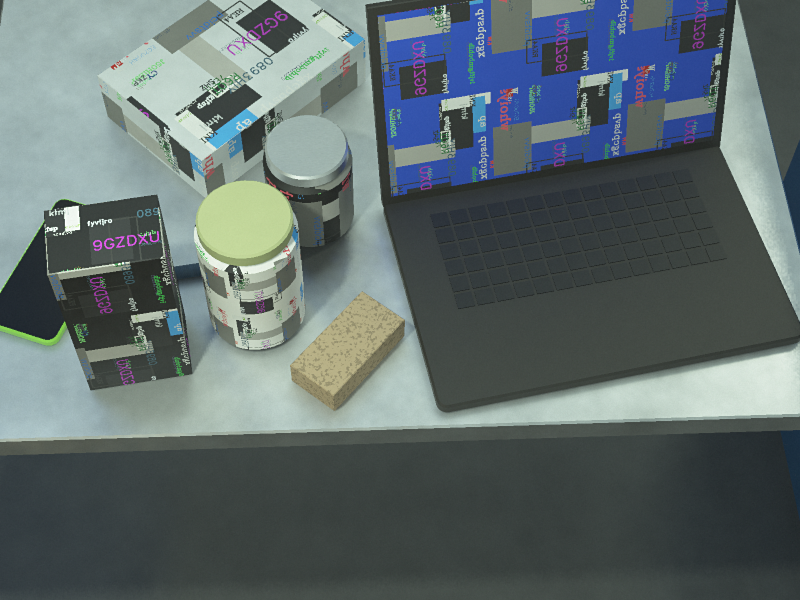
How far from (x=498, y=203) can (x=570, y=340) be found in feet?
0.546

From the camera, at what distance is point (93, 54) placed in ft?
4.727

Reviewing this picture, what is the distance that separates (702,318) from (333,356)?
34.3cm

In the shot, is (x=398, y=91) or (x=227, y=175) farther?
(x=227, y=175)

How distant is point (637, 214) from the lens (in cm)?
131.6

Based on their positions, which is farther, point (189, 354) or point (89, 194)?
point (89, 194)

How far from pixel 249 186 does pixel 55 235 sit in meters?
0.171

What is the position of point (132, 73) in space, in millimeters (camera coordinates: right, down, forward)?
(-265, -224, 1342)

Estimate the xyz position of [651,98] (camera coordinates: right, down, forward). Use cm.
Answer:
(24.3, -19.4, 131.0)

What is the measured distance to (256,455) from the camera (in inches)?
73.49

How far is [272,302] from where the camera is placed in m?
1.180

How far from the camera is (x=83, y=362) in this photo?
1.177 metres

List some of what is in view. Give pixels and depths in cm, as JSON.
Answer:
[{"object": "box", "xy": [231, 83], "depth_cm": 133.6}]

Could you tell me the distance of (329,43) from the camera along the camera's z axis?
1367 millimetres

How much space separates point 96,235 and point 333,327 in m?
0.242

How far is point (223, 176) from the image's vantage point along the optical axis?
4.359ft

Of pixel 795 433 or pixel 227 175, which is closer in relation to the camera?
pixel 227 175

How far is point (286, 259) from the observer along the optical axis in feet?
3.761
